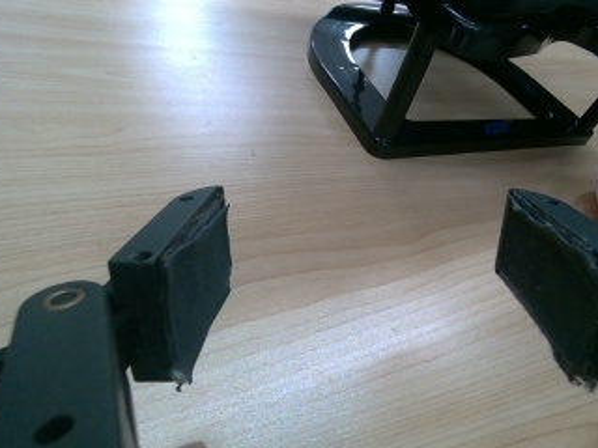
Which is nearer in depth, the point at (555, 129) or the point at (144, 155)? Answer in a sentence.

Measured from the camera, the closer of the point at (555, 129) and the point at (144, 155) is the point at (144, 155).

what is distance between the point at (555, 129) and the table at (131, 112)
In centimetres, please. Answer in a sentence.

The table at (131, 112) lies at a distance from the point at (555, 129) of about 36.3 cm.

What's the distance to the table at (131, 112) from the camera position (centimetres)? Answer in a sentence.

The z-distance from the camera to the table at (131, 112) is 26.5 cm.

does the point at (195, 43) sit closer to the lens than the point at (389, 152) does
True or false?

False.

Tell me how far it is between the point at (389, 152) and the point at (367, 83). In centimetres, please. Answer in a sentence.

The distance from the point at (389, 152) to the point at (367, 83) is 8.0 cm.

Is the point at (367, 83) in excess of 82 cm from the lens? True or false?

False.

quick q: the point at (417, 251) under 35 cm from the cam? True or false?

True.

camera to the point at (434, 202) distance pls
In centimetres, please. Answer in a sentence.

From the viewpoint of this photo, the point at (434, 202) is 26.8 cm away.

